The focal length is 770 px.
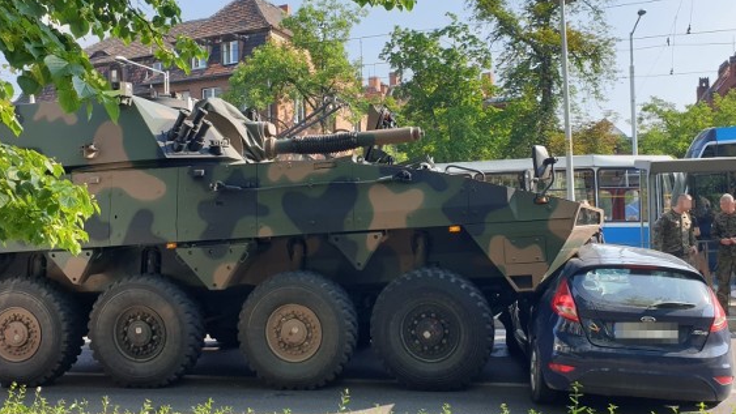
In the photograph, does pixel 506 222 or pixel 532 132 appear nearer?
pixel 506 222

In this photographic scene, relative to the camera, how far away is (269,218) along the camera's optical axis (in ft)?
24.9

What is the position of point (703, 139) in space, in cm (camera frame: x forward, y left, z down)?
(1784, -783, -158)

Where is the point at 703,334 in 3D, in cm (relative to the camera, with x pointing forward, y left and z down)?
(611, -269, 102)

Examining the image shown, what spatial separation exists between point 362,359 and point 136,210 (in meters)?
3.14

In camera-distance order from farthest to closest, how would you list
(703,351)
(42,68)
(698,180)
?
(698,180)
(703,351)
(42,68)

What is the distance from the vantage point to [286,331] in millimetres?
7353

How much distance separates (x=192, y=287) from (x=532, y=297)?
3506 mm

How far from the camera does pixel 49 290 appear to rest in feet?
26.2

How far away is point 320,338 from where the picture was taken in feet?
23.9

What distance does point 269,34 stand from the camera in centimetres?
4360

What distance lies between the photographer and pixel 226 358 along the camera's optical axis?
959 cm

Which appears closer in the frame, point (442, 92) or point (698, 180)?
point (698, 180)

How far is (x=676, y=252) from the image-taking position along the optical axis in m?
11.6

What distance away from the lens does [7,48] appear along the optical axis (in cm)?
314

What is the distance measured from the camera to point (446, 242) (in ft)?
25.1

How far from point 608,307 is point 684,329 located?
0.61 m

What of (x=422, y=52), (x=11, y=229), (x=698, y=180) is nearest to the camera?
(x=11, y=229)

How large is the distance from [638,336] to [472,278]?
6.41 feet

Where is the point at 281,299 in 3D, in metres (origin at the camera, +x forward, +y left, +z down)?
(7.37, 0.82, 0.88)

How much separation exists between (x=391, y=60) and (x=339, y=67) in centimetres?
515

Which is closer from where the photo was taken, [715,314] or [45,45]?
[45,45]

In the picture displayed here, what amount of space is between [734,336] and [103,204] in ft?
28.4
